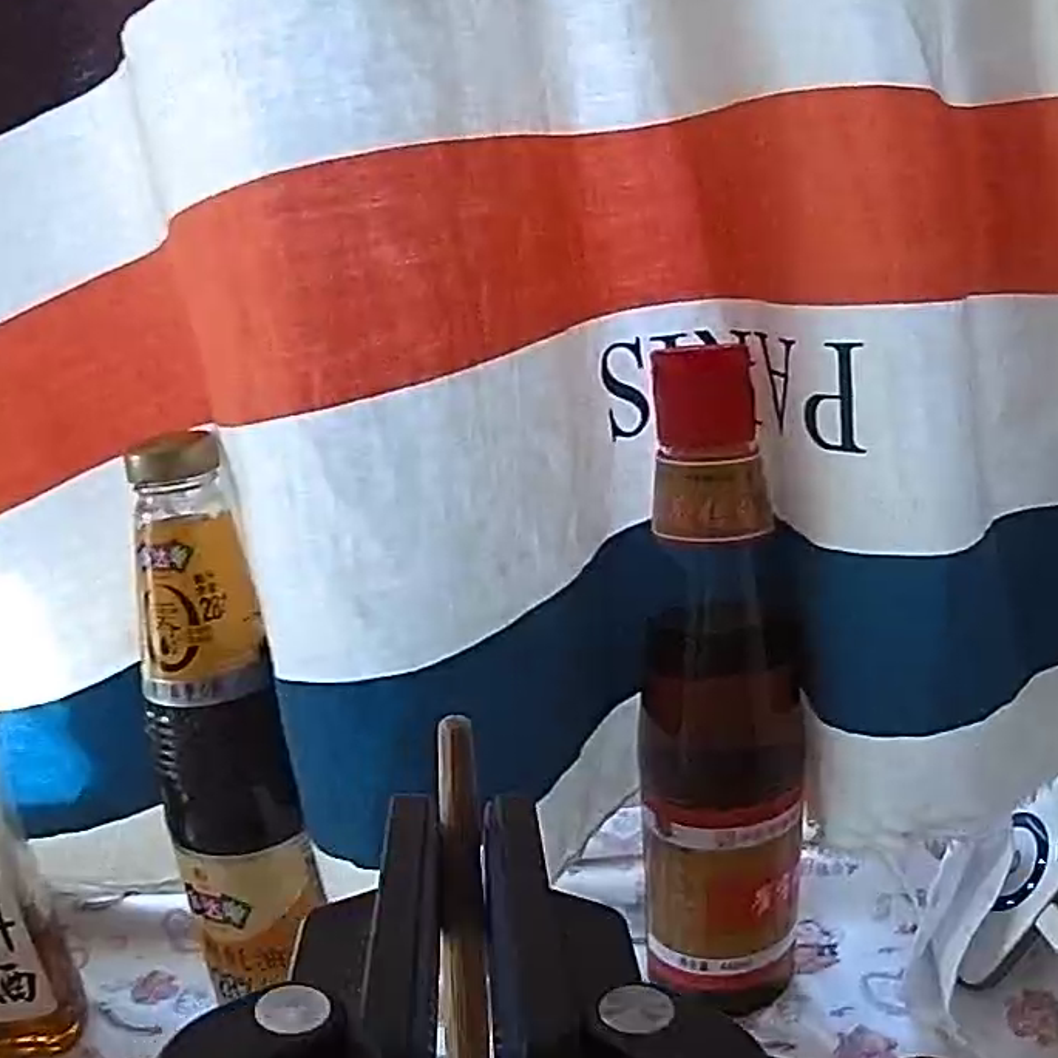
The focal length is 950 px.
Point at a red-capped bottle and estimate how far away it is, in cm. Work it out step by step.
Pixel: (720, 689)
Opposite edges: (643, 677), (797, 677)
Size in the image = 797 - 643 = 154 px
True size ≈ 5.5 cm
Depth = focal length * true size / size in the image = 950 * 5.5 / 154 = 33.9 cm
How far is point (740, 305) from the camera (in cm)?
30.3
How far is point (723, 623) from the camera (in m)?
0.32
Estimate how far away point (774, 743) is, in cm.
31.9
